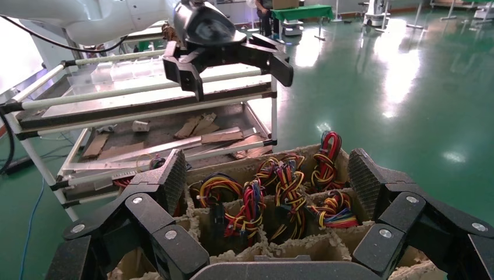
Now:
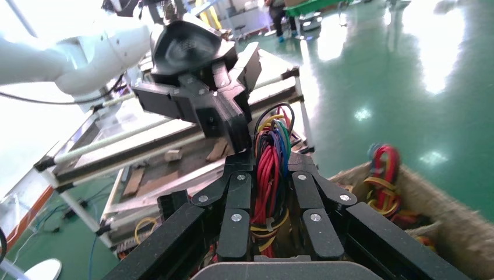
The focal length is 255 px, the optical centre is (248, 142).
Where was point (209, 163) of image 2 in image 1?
[176, 140]
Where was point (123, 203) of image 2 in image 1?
[82, 163]
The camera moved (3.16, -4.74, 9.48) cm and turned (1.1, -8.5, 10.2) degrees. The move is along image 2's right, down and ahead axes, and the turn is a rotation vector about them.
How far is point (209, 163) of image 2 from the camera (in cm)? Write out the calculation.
Same point in image 1: (176, 140)
Lens distortion: small
With the camera's turn undone = (176, 140) rotated by (-1.1, 8.5, -10.2) degrees = (216, 154)
Shift in y = 154 - 163 = -9 px, too small to triangulate
Estimated depth: about 146.9 cm
